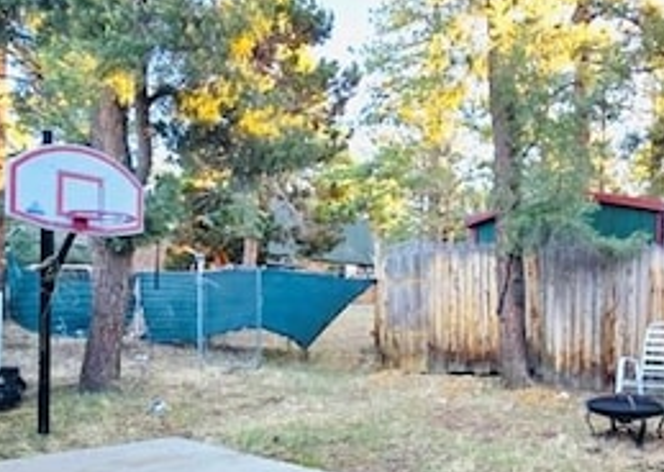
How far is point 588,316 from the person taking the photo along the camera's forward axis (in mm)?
7499

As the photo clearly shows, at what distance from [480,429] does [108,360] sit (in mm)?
4146

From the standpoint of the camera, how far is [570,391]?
7.34 metres

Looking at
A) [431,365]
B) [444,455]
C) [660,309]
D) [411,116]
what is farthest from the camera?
[411,116]

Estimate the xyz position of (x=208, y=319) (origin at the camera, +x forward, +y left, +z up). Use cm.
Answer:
(1181, 190, -142)

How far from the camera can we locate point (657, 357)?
6.24 meters

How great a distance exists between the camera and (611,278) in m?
7.34

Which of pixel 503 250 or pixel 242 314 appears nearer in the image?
pixel 503 250

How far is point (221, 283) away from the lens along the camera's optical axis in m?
11.6

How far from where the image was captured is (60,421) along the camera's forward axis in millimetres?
6118

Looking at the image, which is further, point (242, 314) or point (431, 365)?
point (242, 314)

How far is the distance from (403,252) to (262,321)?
290 cm

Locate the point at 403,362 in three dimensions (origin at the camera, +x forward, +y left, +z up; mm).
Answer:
(9400, -1019, -1749)

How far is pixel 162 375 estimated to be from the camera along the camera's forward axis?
888 cm

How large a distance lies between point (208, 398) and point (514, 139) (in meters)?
4.13

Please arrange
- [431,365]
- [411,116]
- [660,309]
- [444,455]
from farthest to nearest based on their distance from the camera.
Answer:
[411,116]
[431,365]
[660,309]
[444,455]

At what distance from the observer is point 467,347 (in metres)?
8.66

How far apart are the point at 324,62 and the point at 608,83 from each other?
3.31 m

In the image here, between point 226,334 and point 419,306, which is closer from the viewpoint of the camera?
point 419,306

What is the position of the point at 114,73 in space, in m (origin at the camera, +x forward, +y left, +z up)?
(6.95, 1.88, 1.40)

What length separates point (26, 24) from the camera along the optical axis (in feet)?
26.5

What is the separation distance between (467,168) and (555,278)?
802 centimetres

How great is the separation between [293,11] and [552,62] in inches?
120
